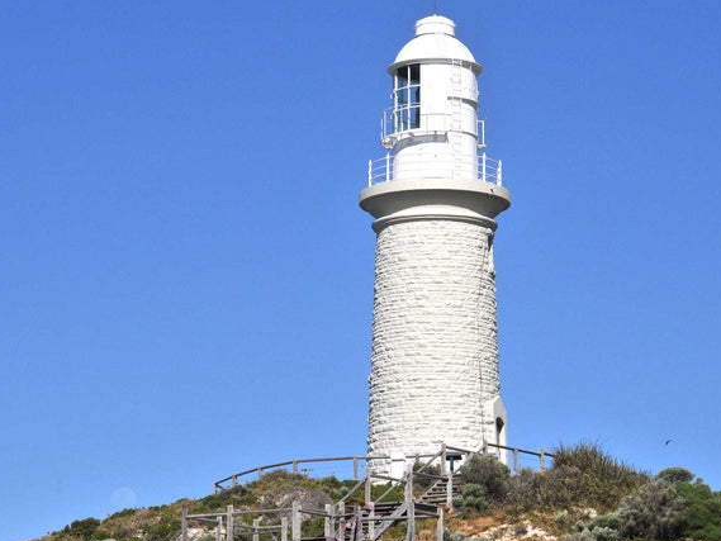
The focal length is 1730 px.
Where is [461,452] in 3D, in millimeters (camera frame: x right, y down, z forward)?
(2854, 5138, 48878)

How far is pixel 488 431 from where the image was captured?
1998 inches

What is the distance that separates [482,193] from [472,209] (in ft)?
2.01

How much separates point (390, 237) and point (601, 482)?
1064 centimetres

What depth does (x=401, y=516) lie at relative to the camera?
38266 mm

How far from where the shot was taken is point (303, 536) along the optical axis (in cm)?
4396

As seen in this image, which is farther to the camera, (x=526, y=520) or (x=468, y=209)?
(x=468, y=209)

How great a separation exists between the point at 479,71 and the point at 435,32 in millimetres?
1822

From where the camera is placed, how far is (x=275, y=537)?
4162 centimetres

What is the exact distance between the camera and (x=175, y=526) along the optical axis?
160 ft

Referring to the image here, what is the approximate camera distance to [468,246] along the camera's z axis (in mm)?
51593

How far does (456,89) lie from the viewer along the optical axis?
172 ft

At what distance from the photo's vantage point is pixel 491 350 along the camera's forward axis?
5151cm

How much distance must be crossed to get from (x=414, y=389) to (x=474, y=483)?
4773mm

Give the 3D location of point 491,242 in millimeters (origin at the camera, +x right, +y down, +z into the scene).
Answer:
(3962, -846, 52694)

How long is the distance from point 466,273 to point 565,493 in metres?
8.86

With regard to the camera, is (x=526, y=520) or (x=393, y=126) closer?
(x=526, y=520)

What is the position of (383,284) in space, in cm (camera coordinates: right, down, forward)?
(68, 42, 5188)

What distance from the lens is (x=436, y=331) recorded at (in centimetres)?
5062

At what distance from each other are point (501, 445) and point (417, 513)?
495 inches
